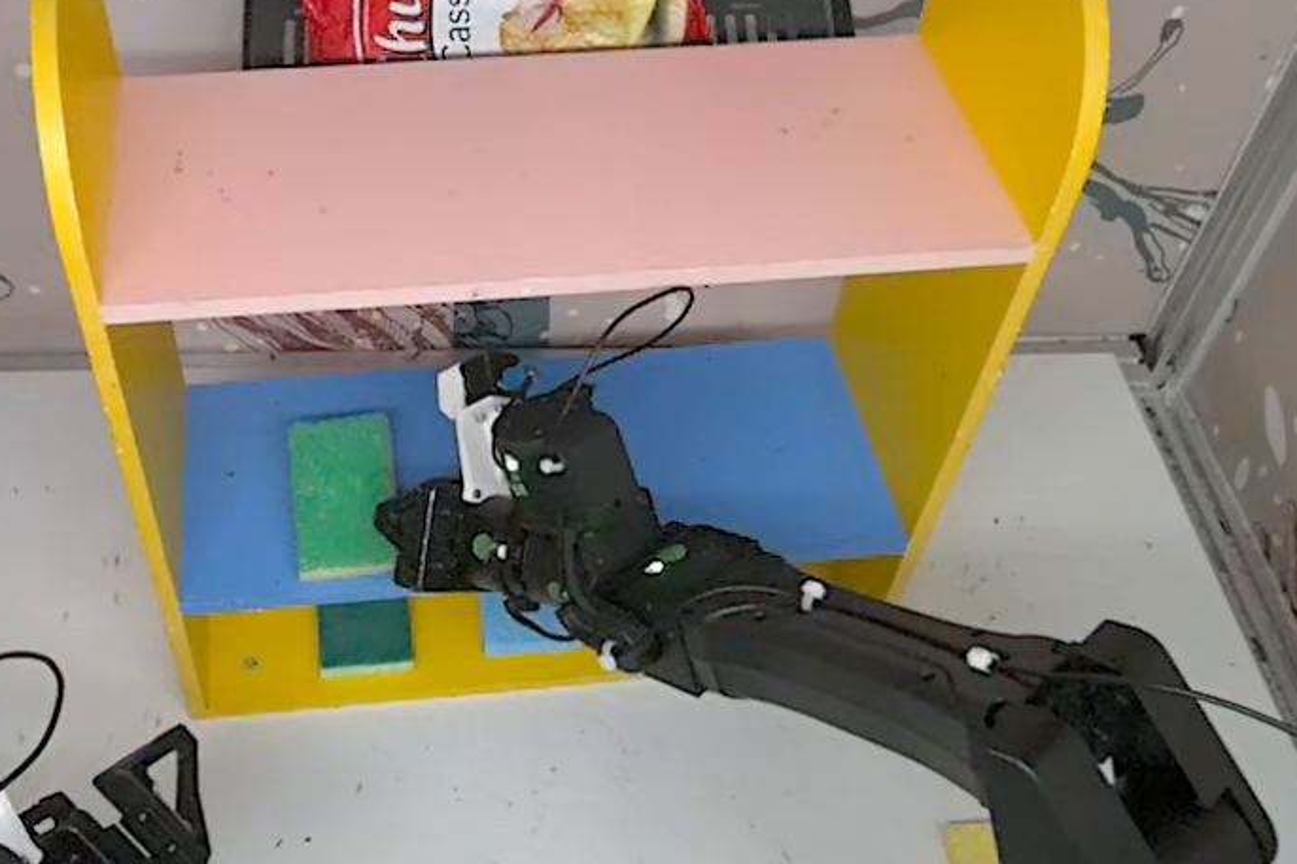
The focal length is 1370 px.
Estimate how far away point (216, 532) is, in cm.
93.5
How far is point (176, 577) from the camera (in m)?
0.876
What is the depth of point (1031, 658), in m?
0.560
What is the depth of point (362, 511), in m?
0.930
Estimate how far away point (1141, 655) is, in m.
0.548
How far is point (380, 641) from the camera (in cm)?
101.4
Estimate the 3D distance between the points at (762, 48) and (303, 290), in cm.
35.2
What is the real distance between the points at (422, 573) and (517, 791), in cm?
23.5
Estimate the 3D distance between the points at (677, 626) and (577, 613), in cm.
6.5
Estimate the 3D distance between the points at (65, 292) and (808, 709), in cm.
41.1
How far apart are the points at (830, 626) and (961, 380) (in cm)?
24.1
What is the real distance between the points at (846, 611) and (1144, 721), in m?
0.135
